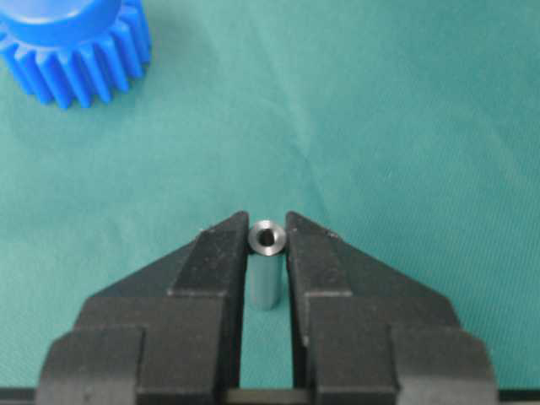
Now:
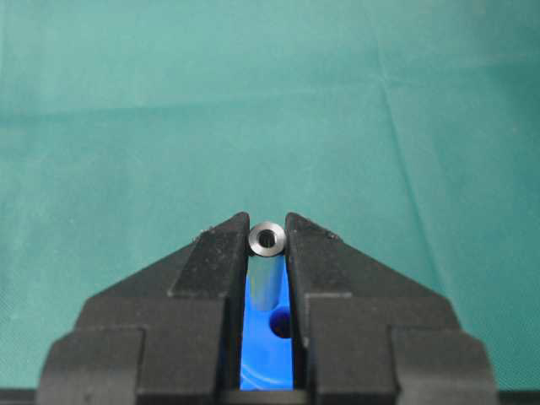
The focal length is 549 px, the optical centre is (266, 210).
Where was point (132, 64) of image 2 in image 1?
out of view
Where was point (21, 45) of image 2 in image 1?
out of view
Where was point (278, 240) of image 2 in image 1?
moved
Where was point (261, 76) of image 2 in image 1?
out of view
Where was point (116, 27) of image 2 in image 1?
out of view
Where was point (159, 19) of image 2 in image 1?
out of view
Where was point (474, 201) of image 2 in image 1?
out of view
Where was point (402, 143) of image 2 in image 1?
out of view
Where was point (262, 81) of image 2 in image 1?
out of view
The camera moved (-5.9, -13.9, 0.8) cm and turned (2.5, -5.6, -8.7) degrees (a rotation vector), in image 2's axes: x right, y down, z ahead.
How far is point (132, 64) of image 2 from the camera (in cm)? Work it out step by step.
Same point in image 1: out of view, so can't triangulate
Depth by eye: about 35.2 cm
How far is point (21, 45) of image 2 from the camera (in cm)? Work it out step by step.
Same point in image 1: out of view, so can't triangulate
Depth by eye: about 36.1 cm
